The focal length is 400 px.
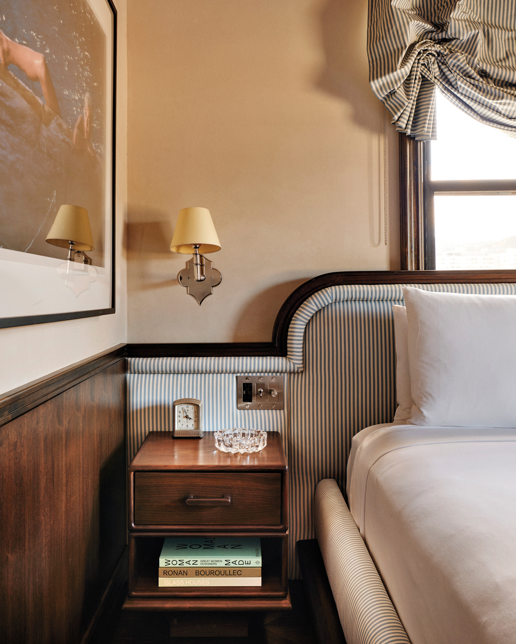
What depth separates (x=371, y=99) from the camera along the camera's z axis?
1787 millimetres

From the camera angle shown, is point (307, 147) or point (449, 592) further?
point (307, 147)

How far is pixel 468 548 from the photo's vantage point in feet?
2.53

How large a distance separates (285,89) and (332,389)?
1.35 metres

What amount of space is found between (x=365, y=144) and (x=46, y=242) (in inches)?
57.1

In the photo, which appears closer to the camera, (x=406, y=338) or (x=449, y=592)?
(x=449, y=592)

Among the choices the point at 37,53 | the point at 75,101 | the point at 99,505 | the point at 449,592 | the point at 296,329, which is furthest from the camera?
the point at 296,329

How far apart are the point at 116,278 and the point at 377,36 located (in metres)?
1.50

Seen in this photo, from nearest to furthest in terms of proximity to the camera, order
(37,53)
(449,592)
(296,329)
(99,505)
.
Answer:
(449,592) < (37,53) < (99,505) < (296,329)

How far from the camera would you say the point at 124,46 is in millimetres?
1726

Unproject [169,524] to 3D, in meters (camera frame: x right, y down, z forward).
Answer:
(-0.29, 0.67, 1.32)

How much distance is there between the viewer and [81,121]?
1181 mm

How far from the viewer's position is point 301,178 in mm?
1779

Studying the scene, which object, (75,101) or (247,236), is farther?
(247,236)

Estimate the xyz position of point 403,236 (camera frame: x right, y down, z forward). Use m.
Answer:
(0.66, -0.39, 1.79)

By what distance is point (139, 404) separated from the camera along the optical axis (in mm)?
1695

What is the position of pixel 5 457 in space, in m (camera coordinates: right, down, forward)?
(-0.51, 0.27, 0.80)

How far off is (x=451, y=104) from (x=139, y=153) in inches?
57.9

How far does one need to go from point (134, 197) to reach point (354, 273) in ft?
3.38

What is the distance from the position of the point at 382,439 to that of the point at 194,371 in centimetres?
80

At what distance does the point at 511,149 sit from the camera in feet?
6.16

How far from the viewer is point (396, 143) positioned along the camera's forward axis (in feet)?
5.94

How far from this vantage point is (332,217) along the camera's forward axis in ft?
5.87
